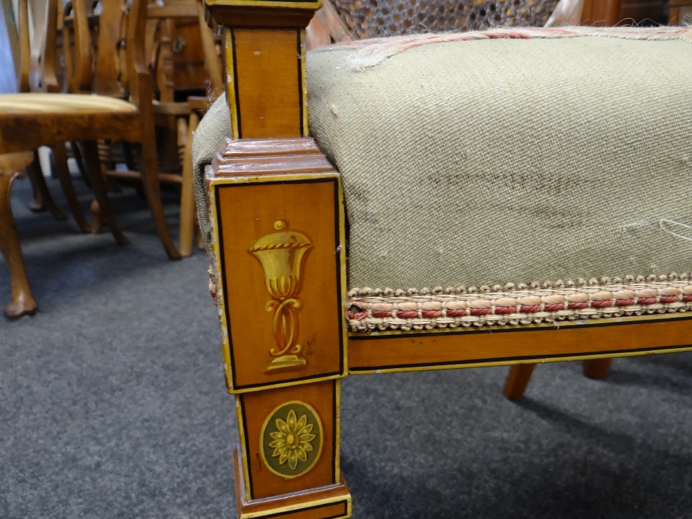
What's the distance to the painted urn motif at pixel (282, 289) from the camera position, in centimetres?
Approx. 31.4 cm.
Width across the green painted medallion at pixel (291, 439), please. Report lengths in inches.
Approx. 1.1 in.
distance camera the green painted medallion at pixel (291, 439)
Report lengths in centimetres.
Approx. 34.2 cm.
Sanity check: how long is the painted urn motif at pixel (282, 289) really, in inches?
Approx. 2.4 in.
